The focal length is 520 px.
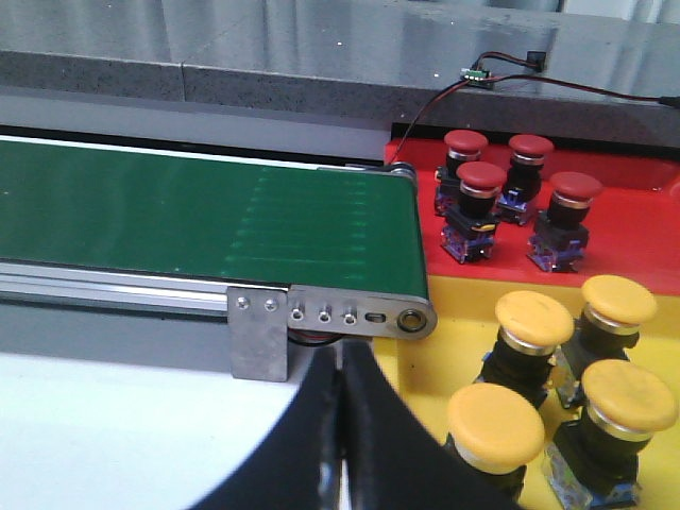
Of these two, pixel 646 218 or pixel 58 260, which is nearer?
pixel 58 260

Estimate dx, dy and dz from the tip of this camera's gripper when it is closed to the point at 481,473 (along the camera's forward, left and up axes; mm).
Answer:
(89, -54, -58)

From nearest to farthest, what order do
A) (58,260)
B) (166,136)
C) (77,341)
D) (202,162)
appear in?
(58,260) → (77,341) → (202,162) → (166,136)

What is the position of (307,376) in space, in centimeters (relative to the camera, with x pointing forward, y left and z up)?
(9.7, 0.5, -2.5)

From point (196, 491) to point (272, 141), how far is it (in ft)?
1.324

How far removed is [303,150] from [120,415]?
1.211 feet

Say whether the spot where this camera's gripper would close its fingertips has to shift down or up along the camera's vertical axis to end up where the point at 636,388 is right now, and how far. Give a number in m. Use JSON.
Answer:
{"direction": "down", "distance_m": 0.031}

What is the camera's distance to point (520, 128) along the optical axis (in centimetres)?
53.9

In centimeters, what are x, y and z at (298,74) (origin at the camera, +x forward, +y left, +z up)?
(53.4, 3.9, 17.1)

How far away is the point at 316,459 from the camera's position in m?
0.071

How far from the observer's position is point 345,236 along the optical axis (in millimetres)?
330

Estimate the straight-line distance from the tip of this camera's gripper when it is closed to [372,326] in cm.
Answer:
17.4

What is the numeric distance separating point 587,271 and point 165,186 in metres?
0.338

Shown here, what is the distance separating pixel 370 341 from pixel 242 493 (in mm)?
242

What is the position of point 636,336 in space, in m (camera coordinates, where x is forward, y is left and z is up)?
(0.284, -0.162, -0.050)

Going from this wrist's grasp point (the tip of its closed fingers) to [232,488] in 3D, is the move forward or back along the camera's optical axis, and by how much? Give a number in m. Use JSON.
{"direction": "back", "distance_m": 0.051}

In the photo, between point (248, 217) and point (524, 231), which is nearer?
point (248, 217)

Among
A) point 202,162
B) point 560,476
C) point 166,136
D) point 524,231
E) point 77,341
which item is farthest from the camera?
point 166,136

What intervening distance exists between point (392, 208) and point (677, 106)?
35.2 cm

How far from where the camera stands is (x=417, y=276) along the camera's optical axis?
298 millimetres

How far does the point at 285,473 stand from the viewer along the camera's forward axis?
68 mm

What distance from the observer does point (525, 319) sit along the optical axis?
0.860 ft

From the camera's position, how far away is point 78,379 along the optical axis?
31.0cm

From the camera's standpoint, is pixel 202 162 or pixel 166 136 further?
pixel 166 136

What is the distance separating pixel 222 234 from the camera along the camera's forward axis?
323 mm

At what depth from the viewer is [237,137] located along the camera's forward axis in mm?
587

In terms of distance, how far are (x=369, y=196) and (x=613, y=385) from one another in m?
0.201
